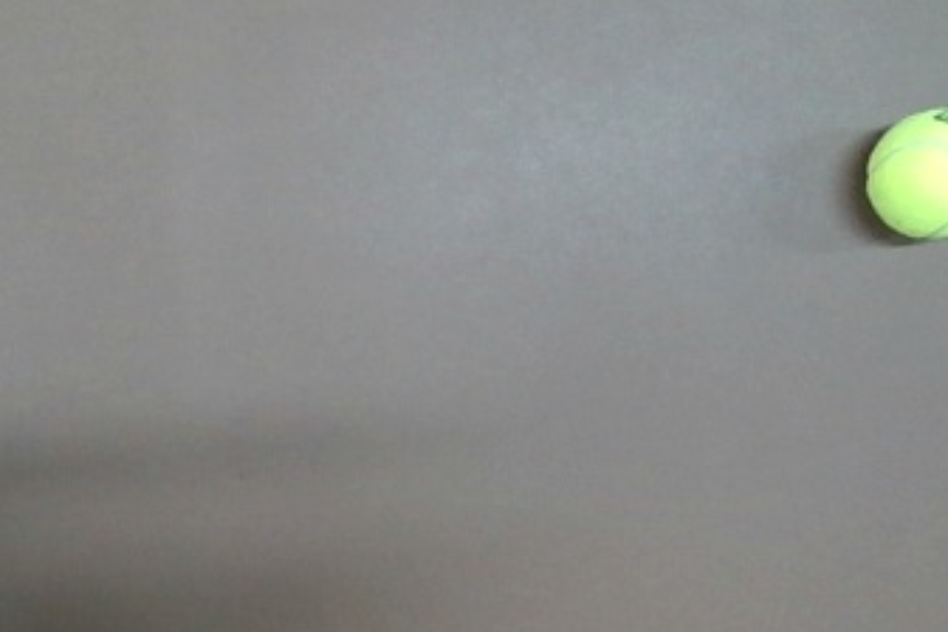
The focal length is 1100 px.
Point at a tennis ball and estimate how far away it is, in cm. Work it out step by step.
Pixel: (935, 162)
Endpoints: (936, 111), (936, 238)
Size in the image = 238 - 111 = 127 px
Physical size ≈ 6.4 cm
Depth = focal length * physical size / size in the image = 1100 * 6.4 / 127 = 55.4 cm
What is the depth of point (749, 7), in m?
0.591
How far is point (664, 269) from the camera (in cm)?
61.6
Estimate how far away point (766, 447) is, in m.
0.631
